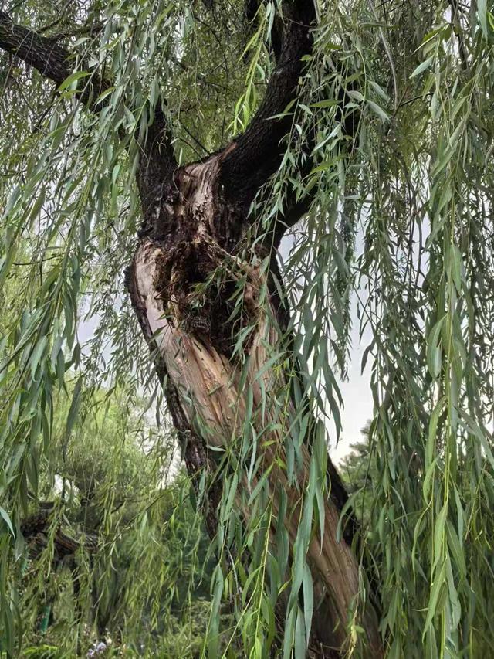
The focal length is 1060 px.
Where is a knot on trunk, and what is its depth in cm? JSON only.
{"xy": [208, 292], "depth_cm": 326.7}
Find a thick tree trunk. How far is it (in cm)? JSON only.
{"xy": [218, 376], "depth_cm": 320.0}
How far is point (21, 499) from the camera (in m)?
2.558
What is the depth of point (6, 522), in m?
2.516
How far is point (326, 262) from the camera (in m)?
2.719
